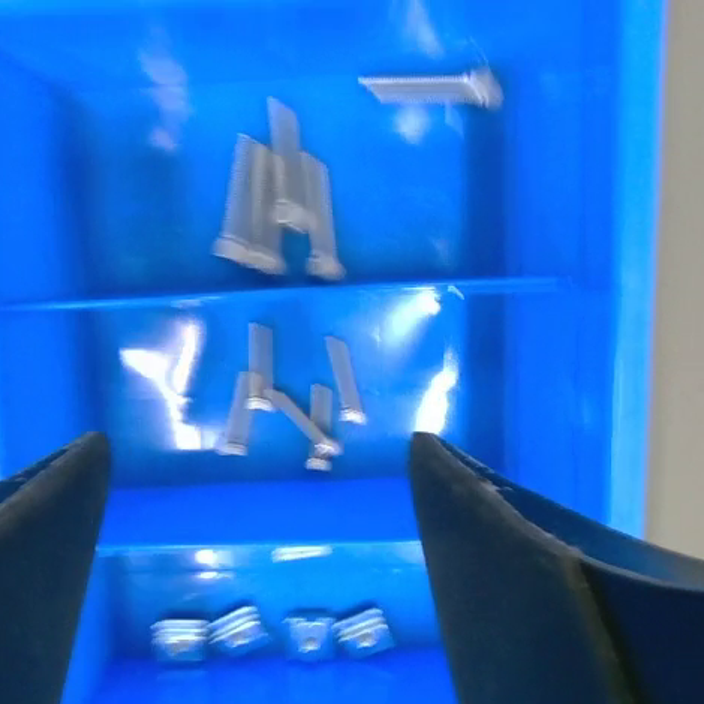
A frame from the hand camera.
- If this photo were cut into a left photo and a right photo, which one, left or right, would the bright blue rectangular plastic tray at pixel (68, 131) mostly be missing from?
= right
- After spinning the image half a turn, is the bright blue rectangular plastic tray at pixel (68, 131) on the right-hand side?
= yes
